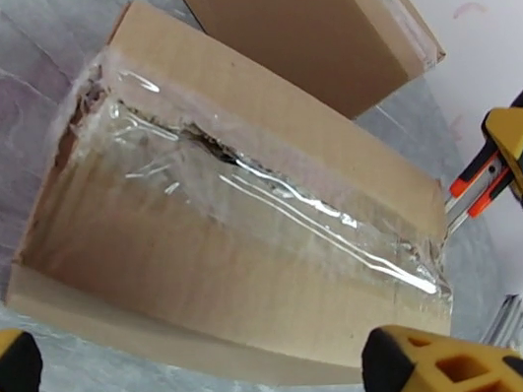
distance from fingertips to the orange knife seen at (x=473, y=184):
23.4cm
